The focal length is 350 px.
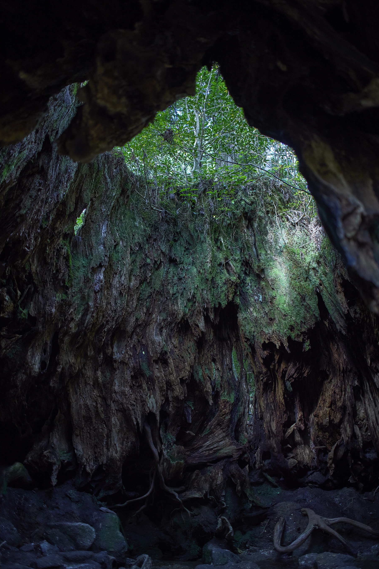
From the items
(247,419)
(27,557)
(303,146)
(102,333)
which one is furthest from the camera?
(247,419)

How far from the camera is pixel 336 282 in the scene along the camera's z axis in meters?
5.73

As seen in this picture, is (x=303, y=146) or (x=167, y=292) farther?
(x=167, y=292)

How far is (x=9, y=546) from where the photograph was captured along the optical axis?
3.98m

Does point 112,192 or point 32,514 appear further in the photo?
point 112,192

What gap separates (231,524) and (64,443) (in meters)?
3.02

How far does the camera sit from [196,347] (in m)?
6.95

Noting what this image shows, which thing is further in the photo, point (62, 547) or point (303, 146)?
point (62, 547)

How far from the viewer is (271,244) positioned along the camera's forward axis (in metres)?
7.18

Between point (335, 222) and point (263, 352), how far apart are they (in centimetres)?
482

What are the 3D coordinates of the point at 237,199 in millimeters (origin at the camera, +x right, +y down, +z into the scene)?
(1059, -1874, 7699)

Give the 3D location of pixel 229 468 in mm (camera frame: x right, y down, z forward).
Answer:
(720, 3287, 6217)

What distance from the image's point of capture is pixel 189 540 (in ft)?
18.2

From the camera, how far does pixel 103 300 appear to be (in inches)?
227

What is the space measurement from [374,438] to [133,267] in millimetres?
4922

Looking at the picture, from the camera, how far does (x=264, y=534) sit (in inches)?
219

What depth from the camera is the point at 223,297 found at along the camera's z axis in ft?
23.1

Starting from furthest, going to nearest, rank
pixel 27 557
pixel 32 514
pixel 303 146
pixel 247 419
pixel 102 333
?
pixel 247 419 → pixel 102 333 → pixel 32 514 → pixel 27 557 → pixel 303 146

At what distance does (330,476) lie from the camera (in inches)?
233

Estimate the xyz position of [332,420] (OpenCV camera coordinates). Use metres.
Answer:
(2.55, 2.41, 6.17)

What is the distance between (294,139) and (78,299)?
405 cm

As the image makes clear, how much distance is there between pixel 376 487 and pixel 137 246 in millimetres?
5708

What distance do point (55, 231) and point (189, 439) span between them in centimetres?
435
